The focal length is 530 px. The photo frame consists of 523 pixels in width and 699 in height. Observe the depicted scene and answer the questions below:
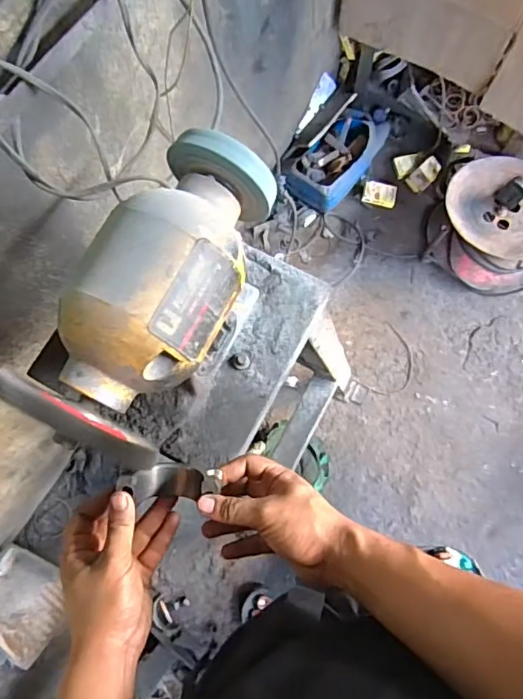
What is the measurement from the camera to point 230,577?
129.0 centimetres

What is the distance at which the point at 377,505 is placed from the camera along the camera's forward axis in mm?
1309

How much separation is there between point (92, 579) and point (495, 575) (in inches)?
44.92

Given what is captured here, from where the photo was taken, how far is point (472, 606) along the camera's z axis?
1.139ft

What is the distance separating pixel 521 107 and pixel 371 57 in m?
0.385

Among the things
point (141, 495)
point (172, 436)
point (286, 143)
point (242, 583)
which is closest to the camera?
point (141, 495)

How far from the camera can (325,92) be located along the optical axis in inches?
58.37

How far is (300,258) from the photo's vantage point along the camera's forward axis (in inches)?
57.66

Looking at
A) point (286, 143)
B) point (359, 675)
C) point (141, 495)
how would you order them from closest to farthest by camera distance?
point (359, 675), point (141, 495), point (286, 143)

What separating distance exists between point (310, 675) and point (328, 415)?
40.19 inches

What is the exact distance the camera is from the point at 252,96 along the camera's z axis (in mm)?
1143

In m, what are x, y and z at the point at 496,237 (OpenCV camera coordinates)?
(0.568, -0.273, 1.290)

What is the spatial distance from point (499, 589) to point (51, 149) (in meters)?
0.756

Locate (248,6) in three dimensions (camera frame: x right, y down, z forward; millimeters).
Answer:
(-24, -633, 968)

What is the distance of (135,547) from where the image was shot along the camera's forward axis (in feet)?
1.570

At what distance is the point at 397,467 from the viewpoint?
132.9cm

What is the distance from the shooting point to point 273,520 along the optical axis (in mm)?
427

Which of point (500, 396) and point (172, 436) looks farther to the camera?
point (500, 396)

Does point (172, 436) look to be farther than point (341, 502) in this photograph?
No

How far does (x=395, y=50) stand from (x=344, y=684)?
1.308 m

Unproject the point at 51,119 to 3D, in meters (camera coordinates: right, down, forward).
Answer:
(-0.292, -0.319, 0.726)

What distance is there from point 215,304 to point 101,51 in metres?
0.505

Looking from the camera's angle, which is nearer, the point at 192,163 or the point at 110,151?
the point at 192,163
